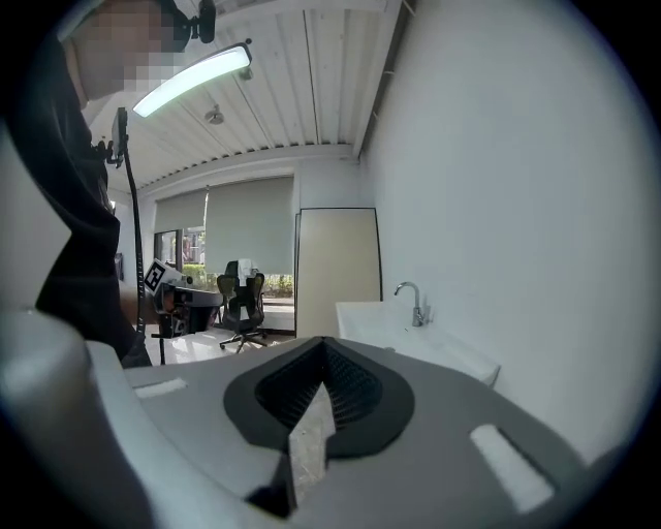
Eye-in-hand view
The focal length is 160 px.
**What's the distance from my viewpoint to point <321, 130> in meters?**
~1.86 meters

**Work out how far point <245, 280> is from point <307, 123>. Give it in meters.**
~2.15 meters

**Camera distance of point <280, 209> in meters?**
~2.49 meters

